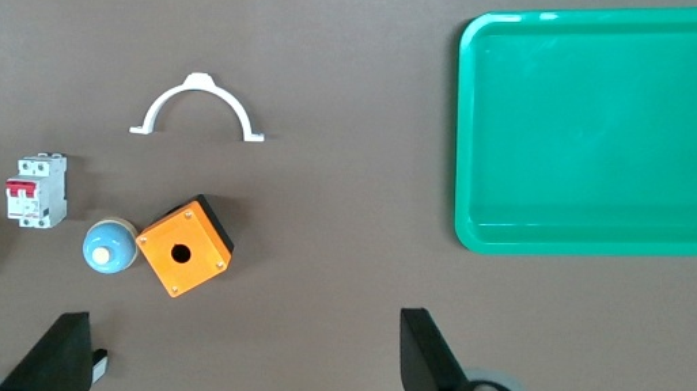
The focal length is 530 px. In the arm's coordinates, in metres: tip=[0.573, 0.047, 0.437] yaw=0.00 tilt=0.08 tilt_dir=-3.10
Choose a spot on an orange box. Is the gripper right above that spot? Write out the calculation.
Orange box: at (188, 247)
Where the gripper would land: (298, 134)
Gap right in the picture: about -0.118 m
Gap up in the picture: about -0.114 m
Picture right, in the arm's axes = (cos(yaw), sin(yaw)) = (cos(0.00), sin(0.00)) = (1.000, 0.000)
Picture up, in the arm's axes = (-sin(yaw), cos(yaw)) = (0.000, 1.000)
Move = gap right * picture right + gap up * picture up = -0.118 * (1.000, 0.000) + (-0.114) * (0.000, 1.000) = (-0.118, -0.114) m
New position = tip + move = (0.573, 0.047) + (-0.118, -0.114) = (0.455, -0.067) m
Length of the move = sqrt((-0.118)^2 + (-0.114)^2) = 0.164 m
Lined up (within 0.02 m)? 0.164 >= 0.02, so no
